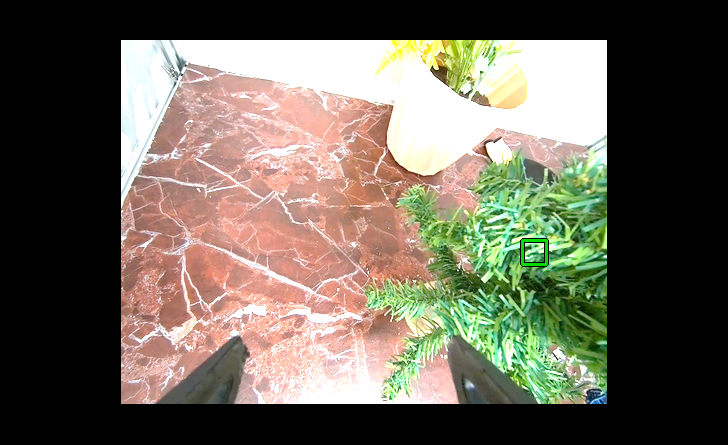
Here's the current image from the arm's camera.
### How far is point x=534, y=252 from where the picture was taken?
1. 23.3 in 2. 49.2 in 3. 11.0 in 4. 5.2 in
4

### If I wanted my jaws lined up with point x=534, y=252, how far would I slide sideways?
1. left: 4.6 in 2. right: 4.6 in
2

